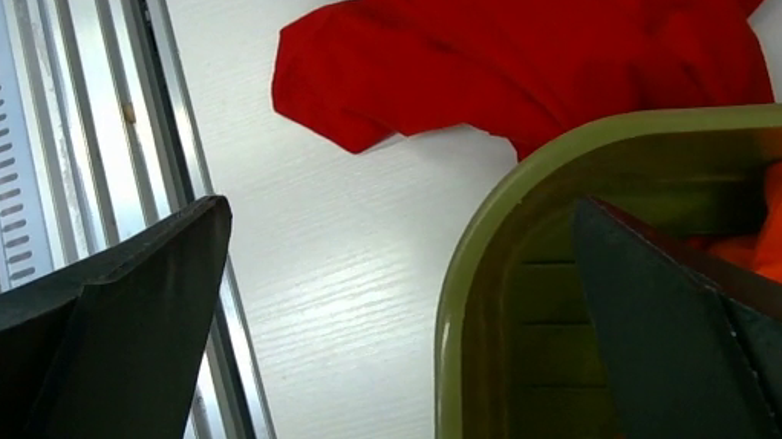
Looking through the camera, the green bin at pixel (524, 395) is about 316 mm away.
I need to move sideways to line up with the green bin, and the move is 65 mm right.
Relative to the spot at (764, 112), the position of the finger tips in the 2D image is lower.
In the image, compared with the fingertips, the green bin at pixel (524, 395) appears lower.
